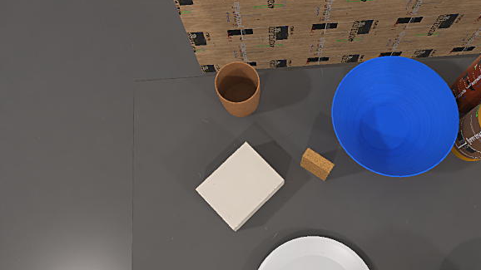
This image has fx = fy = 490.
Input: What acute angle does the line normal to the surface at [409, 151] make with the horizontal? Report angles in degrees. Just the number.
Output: 40
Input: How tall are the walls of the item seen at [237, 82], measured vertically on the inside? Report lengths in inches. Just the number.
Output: 2.7
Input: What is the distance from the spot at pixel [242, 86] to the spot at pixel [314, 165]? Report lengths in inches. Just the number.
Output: 6.5
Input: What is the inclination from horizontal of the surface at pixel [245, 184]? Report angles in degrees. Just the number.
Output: 0
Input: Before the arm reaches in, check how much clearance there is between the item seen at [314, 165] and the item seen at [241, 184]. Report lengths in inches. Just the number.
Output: 1.4
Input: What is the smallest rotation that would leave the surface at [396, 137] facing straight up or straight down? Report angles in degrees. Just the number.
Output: 0
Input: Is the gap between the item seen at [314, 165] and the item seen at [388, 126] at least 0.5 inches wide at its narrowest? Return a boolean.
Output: true
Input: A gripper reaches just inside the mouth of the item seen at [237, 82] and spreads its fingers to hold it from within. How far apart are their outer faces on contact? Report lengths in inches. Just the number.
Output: 2.2
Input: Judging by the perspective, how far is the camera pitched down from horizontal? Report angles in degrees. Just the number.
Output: 75
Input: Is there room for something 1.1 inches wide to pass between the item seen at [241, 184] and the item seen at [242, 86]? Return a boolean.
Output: true
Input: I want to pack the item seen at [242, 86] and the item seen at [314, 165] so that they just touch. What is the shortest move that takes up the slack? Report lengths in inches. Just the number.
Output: 3.7
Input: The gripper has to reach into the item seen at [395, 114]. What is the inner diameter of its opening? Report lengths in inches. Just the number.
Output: 6.2
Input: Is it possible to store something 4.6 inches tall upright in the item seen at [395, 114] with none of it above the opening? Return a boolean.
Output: false
